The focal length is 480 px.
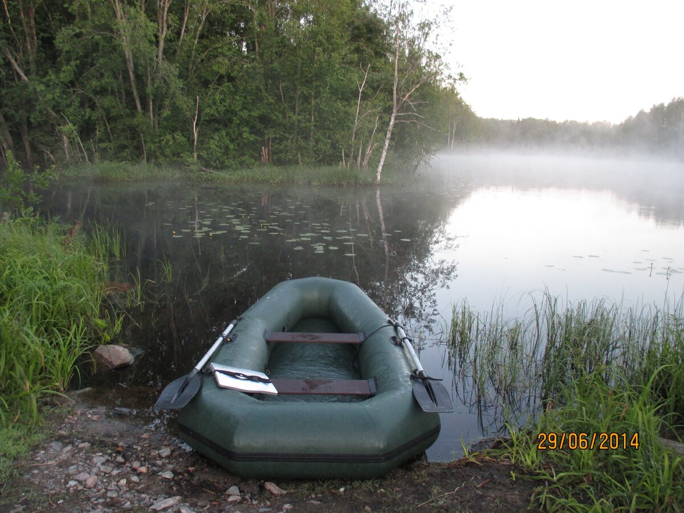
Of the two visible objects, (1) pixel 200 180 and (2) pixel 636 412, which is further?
(1) pixel 200 180

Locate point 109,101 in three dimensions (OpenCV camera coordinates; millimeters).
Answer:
(-6854, -4556, 14062)

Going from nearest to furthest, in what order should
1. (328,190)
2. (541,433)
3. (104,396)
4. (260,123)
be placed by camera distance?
(541,433) → (104,396) → (328,190) → (260,123)

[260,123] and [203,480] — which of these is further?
[260,123]

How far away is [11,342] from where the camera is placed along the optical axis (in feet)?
8.73

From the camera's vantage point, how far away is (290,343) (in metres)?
3.62

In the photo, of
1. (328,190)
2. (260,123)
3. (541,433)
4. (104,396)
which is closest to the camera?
(541,433)

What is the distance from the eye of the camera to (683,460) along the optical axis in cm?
194

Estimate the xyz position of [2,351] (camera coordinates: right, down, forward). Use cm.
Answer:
(-183, 51, 258)

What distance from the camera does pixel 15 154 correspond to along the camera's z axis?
1462 centimetres

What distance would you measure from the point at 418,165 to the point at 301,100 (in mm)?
5782

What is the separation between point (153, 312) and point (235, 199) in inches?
279

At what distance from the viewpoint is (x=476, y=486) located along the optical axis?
2166 millimetres

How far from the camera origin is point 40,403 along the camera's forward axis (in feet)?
8.95

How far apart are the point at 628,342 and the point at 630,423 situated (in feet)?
4.61

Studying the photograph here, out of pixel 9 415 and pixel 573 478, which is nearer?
pixel 573 478

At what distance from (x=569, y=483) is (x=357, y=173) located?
531 inches

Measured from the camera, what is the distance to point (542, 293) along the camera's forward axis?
5289 mm

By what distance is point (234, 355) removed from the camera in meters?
2.76

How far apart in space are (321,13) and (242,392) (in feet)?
51.4

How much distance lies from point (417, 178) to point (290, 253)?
41.5ft

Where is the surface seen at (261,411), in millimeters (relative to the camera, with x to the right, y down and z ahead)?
(-362, 703, 2162)

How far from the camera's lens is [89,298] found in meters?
3.79
